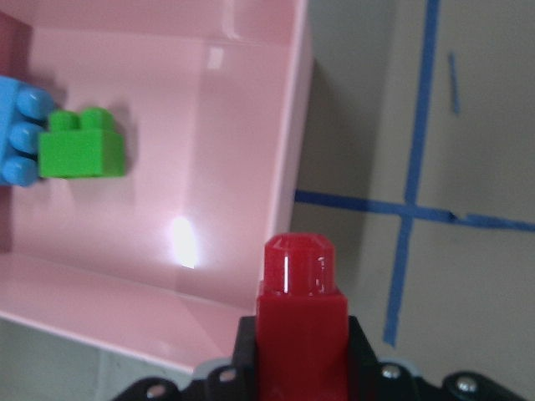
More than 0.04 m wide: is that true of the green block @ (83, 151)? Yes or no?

Yes

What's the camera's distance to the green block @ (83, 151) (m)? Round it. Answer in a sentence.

It's 0.33 m away.

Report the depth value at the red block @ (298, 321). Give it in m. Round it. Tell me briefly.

Roughly 0.13 m from the viewpoint.

